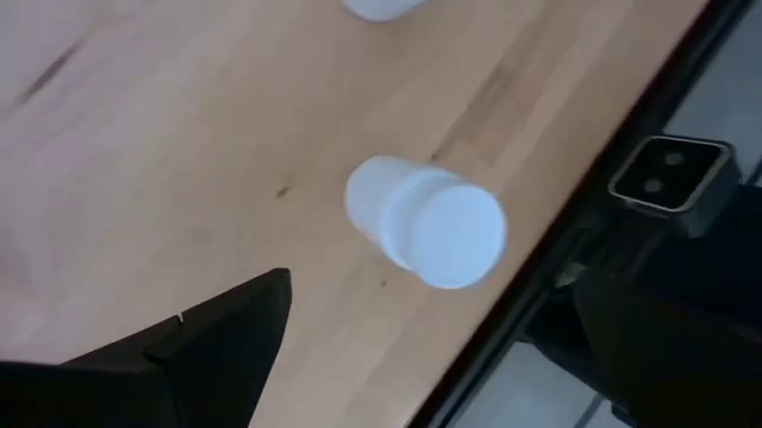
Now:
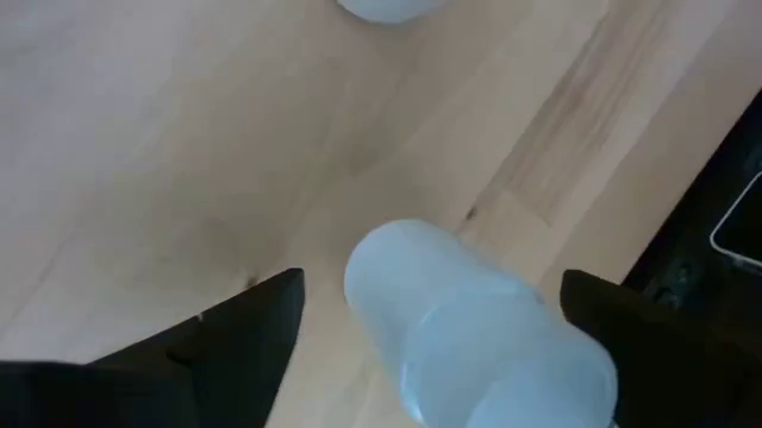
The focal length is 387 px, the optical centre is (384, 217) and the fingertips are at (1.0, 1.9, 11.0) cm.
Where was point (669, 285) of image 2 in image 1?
[584, 226]
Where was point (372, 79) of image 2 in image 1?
[368, 59]
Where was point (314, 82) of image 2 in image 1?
[329, 60]
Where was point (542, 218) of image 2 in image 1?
[487, 163]
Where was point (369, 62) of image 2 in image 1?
[367, 48]
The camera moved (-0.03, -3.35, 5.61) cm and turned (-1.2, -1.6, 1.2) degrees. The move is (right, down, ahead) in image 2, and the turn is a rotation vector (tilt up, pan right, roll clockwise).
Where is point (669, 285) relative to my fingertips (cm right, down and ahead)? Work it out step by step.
In image 1: (584, 226)
Lens distortion: small
With the camera's turn undone = (584, 226) rotated by (1.2, 1.6, -1.2) degrees = (598, 214)
Parallax in x = 598 - 669 = -71 px
Pixels from centre = 598 - 384 = 214 px
Depth = (focal length * move right - pixels from centre * move ahead) / parallax = (387 * (-0.03) - 214 * 5.61) / (-71) = (-11.61 - 1200.54) / (-71) = -1212.15 / (-71) = 17.1 cm
Right of the camera ≈ 12.8 cm
Down from the camera ≈ 3.1 cm
Offset = (right, down, depth) - fingertips = (12.8, 3.1, 17.1) - (1.0, 1.9, 11.0) = (11.8, 1.2, 6.1) cm
Between the fingers? no
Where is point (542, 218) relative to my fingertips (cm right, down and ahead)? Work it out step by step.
In image 1: (487, 163)
Lens distortion: small
With the camera's turn undone = (487, 163) rotated by (1.2, 1.6, -1.2) degrees = (498, 152)
Parallax in y = 152 - 218 = -66 px
Pixels from centre = 152 - 217 = -65 px
Depth = (focal length * move down - pixels from centre * move ahead) / parallax = (387 * (-3.35) - (-65) * 5.61) / (-66) = (-1296.45 - (-364.65)) / (-66) = -931.8 / (-66) = 14.1 cm
Right of the camera = (x - centre x) * depth / focal length = (542 - 384) * 14.1 / 387 = 5.8 cm
Down from the camera = (y - centre y) * depth / focal length = (218 - 217) * 14.1 / 387 = 0.0 cm
Offset = (right, down, depth) - fingertips = (5.8, 0.0, 14.1) - (1.0, 1.9, 11.0) = (4.8, -1.9, 3.1) cm
Between the fingers? no
